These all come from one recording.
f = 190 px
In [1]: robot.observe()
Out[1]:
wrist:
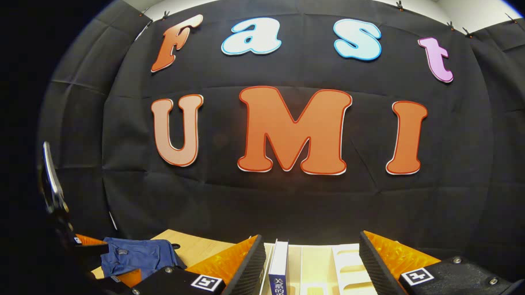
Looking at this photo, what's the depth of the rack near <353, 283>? around 263 millimeters
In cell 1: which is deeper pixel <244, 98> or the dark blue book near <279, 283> pixel <244, 98>
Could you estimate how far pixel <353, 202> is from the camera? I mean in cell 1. around 598 millimeters
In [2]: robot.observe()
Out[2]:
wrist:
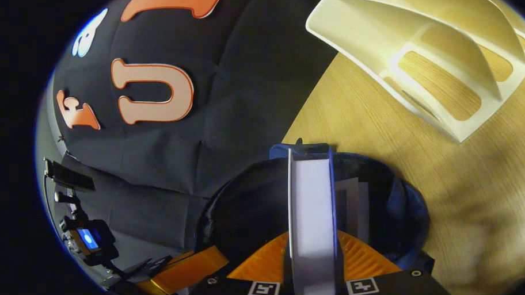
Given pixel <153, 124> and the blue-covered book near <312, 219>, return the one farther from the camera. pixel <153, 124>
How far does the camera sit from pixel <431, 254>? around 109 millimeters
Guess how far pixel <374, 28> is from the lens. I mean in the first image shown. around 526 millimeters
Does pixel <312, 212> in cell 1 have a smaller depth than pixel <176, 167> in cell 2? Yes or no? yes
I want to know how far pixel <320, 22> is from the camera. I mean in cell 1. around 574 millimeters
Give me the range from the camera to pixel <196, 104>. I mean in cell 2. around 588 millimeters
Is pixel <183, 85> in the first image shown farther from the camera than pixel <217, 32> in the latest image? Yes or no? yes
